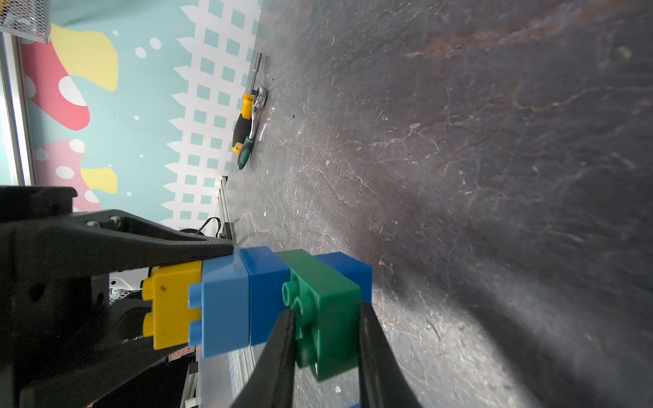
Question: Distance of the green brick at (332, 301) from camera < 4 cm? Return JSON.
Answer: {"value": false}

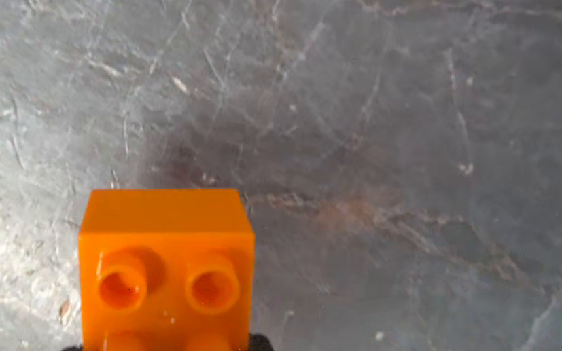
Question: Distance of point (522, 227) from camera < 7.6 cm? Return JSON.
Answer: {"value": false}

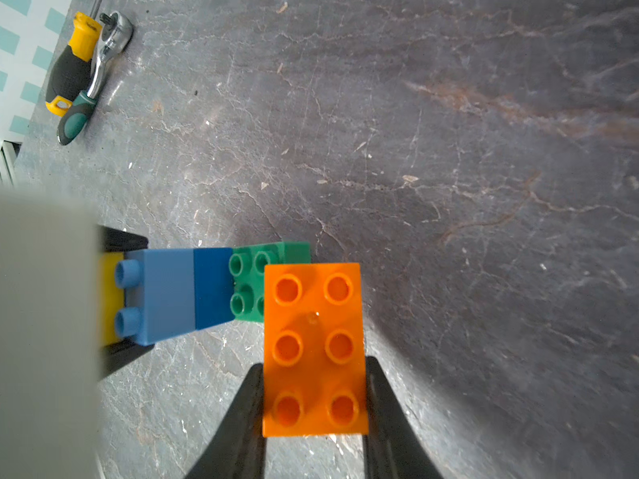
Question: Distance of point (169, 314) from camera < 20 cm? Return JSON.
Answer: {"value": true}

